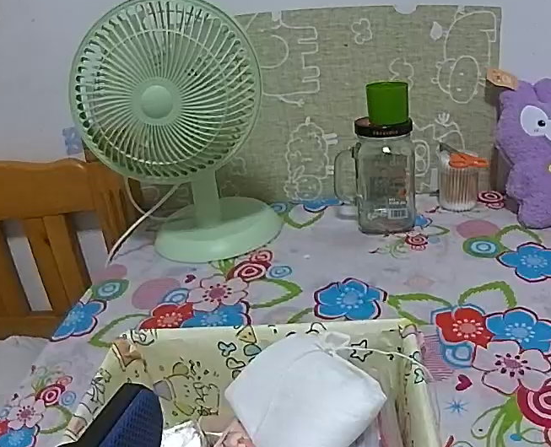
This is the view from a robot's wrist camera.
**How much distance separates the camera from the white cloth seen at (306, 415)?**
9.6 inches

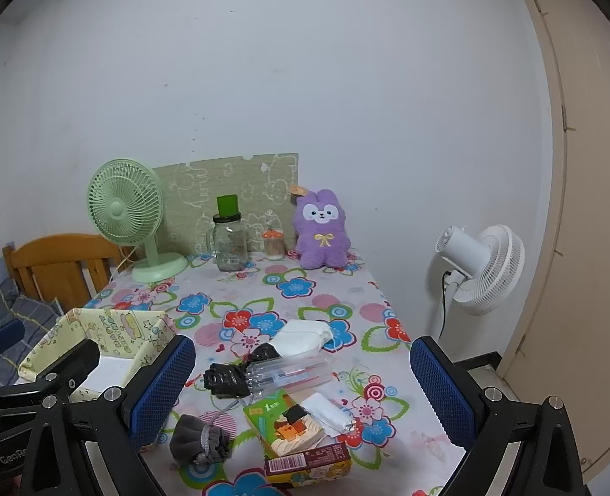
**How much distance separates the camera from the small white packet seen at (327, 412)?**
9.5 inches

